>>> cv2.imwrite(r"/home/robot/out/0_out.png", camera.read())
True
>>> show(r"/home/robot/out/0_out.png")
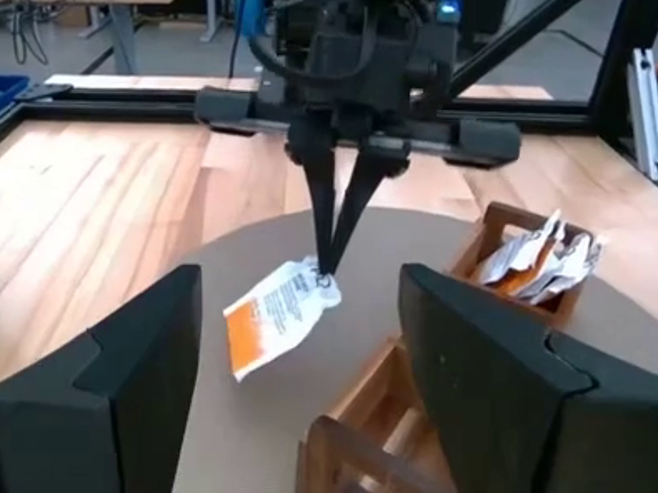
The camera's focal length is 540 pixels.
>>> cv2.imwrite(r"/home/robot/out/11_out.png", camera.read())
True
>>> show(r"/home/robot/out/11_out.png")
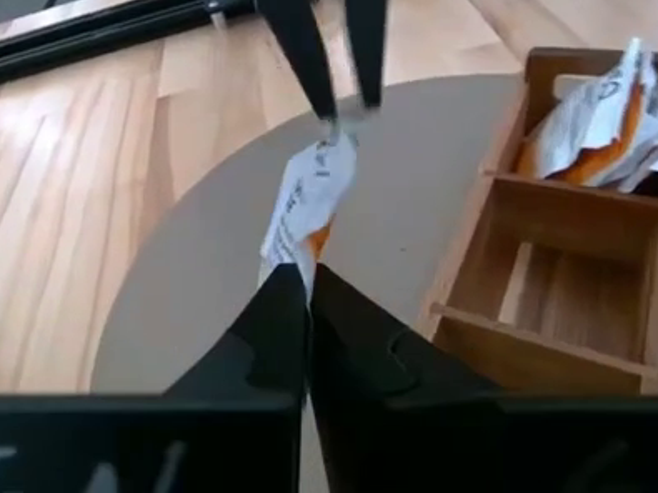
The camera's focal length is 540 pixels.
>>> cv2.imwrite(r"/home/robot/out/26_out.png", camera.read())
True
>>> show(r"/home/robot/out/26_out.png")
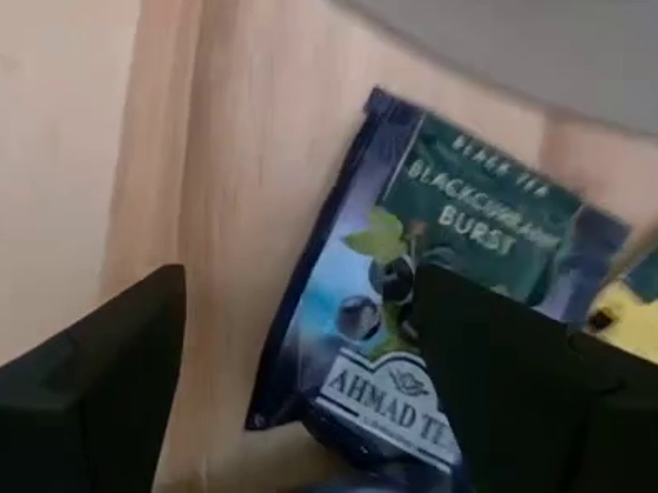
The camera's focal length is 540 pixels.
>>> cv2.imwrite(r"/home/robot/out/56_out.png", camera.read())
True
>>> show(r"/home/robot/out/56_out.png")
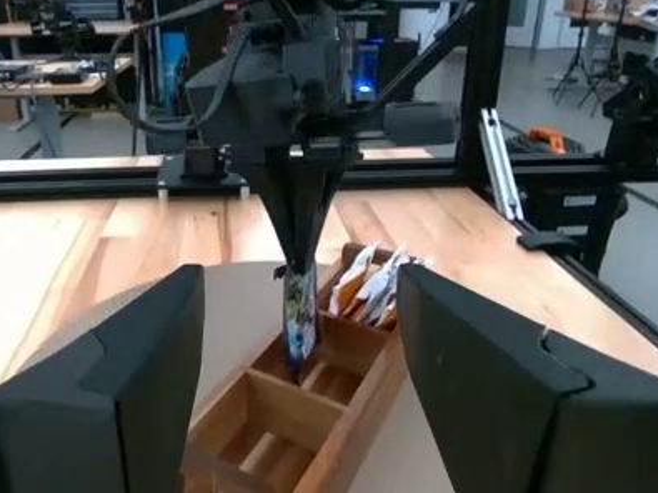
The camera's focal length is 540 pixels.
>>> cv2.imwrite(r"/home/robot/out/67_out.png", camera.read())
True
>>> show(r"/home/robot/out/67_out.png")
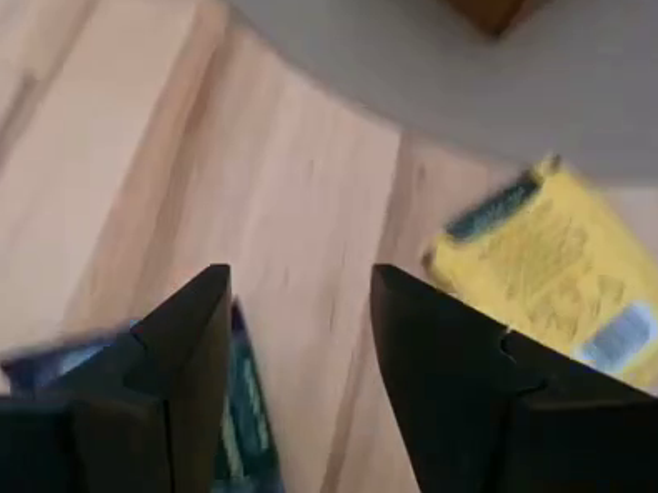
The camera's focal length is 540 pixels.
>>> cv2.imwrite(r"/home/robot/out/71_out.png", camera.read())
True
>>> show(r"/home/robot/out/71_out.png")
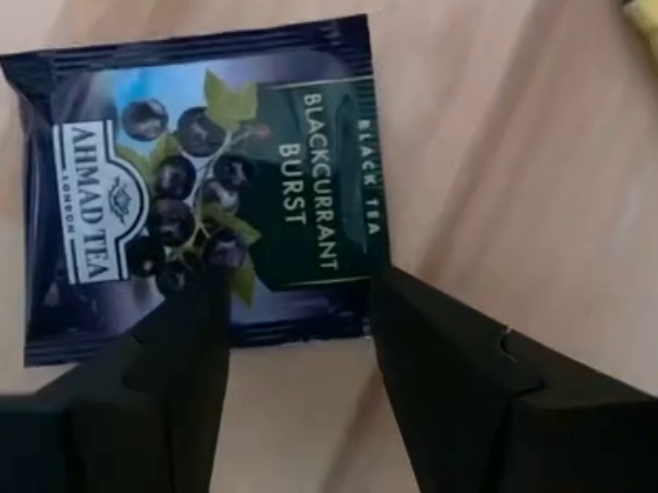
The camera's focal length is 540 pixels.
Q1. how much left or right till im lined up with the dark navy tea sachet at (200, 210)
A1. 21 mm left

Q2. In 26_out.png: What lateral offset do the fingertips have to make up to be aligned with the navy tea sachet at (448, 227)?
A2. 30 mm right

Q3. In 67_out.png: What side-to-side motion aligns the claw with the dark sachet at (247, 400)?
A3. 12 mm left

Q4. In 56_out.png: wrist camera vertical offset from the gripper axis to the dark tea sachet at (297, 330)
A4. 132 mm down

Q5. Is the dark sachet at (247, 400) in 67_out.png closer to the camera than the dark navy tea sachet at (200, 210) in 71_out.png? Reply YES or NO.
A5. NO

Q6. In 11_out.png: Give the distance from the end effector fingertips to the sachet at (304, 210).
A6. About 16 mm

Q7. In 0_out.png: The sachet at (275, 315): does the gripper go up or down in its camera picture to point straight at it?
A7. Down

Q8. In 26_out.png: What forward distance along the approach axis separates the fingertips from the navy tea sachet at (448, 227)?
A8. About 7 mm

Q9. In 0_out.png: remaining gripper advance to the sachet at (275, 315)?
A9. About 180 mm

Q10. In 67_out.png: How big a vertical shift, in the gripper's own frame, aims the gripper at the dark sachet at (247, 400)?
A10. 57 mm down

